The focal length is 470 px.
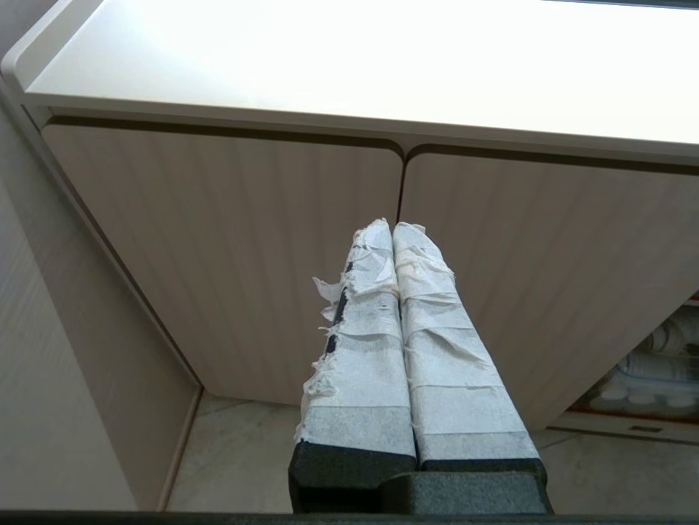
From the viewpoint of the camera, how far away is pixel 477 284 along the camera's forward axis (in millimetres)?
690

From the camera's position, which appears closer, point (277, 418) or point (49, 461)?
point (49, 461)

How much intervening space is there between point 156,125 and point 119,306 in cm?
44.3

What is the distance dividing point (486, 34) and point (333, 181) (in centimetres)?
25.8

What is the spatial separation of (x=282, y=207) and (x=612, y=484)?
1096mm

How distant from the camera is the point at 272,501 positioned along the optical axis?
3.667 ft

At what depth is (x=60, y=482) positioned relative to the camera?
2.386 feet

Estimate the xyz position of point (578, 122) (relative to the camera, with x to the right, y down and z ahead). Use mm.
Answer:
(229, -140, 473)

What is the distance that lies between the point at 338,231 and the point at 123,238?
12.77 inches

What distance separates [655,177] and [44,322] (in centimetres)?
78.0

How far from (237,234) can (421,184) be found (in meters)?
0.269

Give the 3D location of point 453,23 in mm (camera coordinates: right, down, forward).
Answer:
(129, -294, 585)

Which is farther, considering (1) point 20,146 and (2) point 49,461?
(2) point 49,461

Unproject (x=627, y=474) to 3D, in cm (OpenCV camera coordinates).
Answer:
(68.8, 52.4, 115.7)

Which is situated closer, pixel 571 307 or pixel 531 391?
pixel 571 307

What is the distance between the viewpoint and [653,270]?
61.3 centimetres

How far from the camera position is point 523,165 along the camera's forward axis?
0.500m

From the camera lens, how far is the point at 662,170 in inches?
19.12

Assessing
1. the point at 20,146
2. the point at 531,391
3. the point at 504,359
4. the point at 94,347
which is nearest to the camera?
the point at 20,146

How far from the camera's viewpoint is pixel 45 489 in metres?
0.695

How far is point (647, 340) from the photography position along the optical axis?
3.438 ft

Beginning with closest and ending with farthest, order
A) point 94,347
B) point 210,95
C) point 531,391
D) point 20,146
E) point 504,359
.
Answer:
1. point 210,95
2. point 20,146
3. point 94,347
4. point 504,359
5. point 531,391

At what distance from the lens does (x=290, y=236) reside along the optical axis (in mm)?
650
